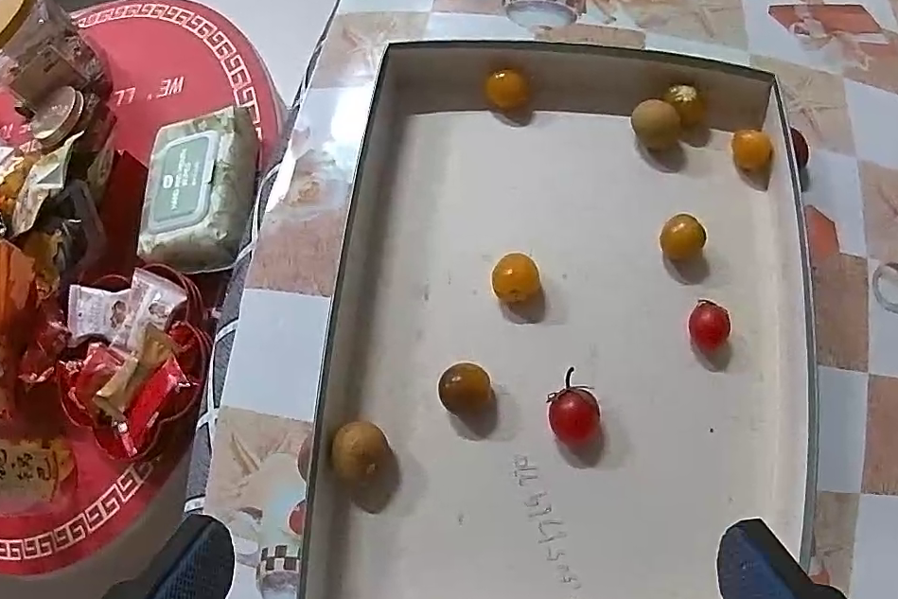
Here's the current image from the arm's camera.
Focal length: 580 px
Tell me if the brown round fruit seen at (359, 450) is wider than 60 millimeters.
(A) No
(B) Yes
A

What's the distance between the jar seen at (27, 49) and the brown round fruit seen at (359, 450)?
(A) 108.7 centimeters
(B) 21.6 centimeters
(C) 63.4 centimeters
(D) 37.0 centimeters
C

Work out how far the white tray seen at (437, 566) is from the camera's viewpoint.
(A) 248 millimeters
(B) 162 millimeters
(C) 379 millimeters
A

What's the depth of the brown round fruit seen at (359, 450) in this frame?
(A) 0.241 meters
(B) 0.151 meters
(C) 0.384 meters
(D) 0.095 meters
A

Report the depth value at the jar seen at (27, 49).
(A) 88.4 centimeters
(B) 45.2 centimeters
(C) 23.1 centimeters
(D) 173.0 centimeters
B

